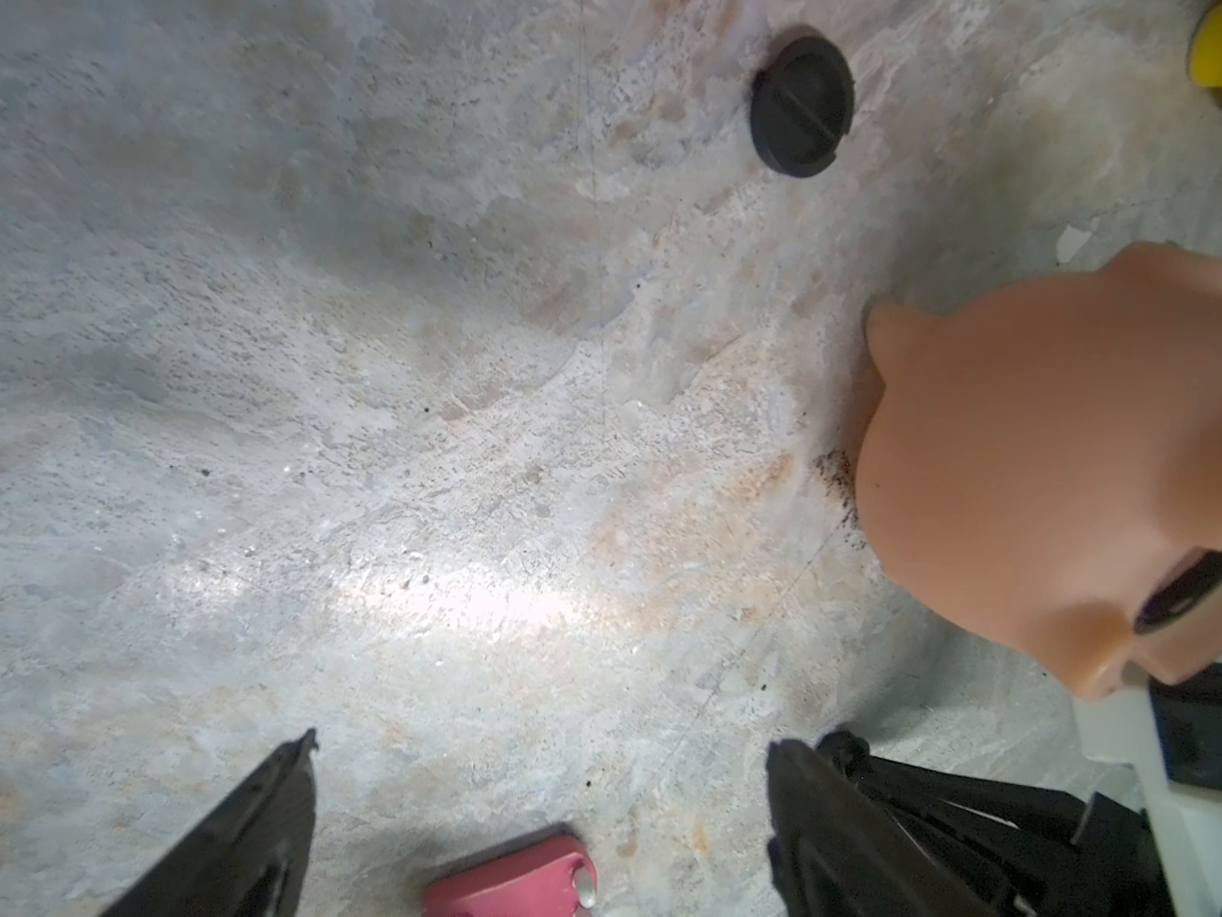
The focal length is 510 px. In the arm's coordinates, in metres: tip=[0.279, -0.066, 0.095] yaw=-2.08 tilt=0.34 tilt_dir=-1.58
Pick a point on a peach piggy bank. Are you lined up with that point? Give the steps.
Peach piggy bank: pixel (1071, 469)
Going straight down, the gripper lands at: (462, 548)
Offset right in the image ≈ 0.151 m
Offset up in the image ≈ 0.035 m
Image right, in the arm's axes = (cos(yaw), sin(yaw)) = (cos(-2.08), sin(-2.08)) = (-0.487, -0.873)
Image up, in the arm's axes = (-sin(yaw), cos(yaw)) = (0.873, -0.487)
Move = offset right × image right + offset up × image up = 0.151 × (-0.487, -0.873) + 0.035 × (0.873, -0.487) = (-0.043, -0.149) m
Target = tip + move = (0.279, -0.066) + (-0.043, -0.149) = (0.236, -0.215) m
Length of the move = √((-0.043)² + (-0.149)²) = 0.155 m
Lined up (within 0.02 m)? 0.155 ≥ 0.02, so no
